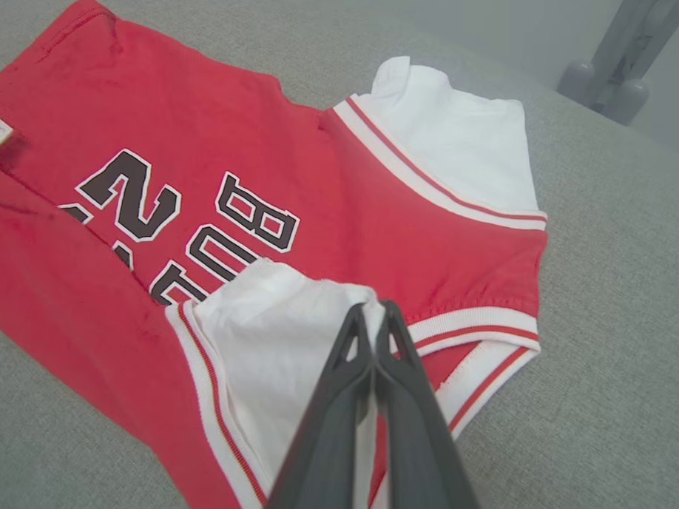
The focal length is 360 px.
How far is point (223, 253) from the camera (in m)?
0.207
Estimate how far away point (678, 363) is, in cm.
18.9
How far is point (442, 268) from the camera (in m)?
0.202
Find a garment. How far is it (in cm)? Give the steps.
Pixel: (205, 177)
Opposite edges: (75, 389), (395, 58)
Size in pixels = √((395 - 75)² + (389 - 58)²) = 460 px
Real size ≈ 27.5 cm
Distance = focal length × real size / size in pixels = 360 × 27.5 / 460 = 21.5 cm
